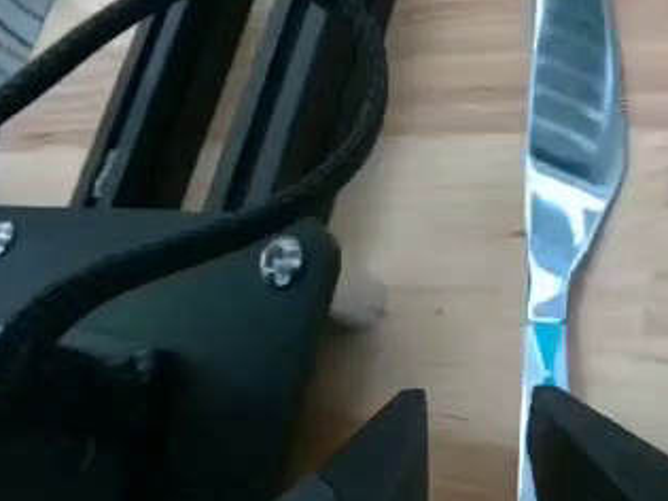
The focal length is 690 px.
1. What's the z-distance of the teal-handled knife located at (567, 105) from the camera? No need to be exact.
Close to 137 millimeters.
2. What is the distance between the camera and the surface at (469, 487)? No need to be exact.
I'd estimate 123 millimeters.
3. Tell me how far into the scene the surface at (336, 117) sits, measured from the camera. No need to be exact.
Looks like 174 millimeters.
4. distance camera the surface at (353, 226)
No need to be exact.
Its depth is about 163 millimeters.
